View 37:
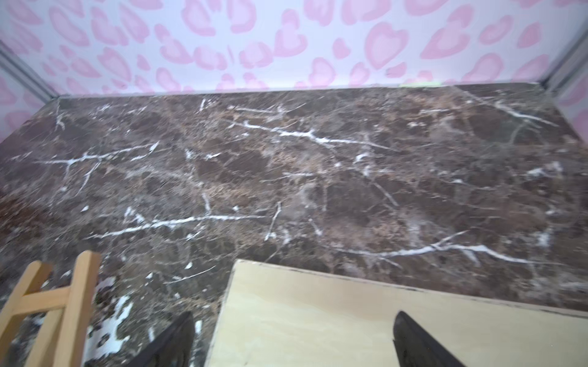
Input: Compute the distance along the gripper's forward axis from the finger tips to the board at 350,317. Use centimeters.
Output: 6.8 cm
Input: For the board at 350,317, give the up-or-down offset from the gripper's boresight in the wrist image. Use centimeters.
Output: down by 11.9 cm
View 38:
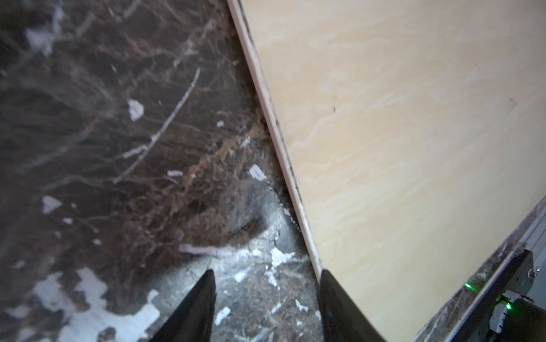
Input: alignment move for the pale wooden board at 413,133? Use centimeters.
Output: right by 10.9 cm, up by 4.7 cm
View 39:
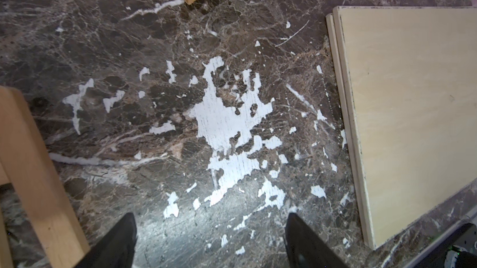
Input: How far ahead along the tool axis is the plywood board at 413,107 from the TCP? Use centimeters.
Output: 21.1 cm
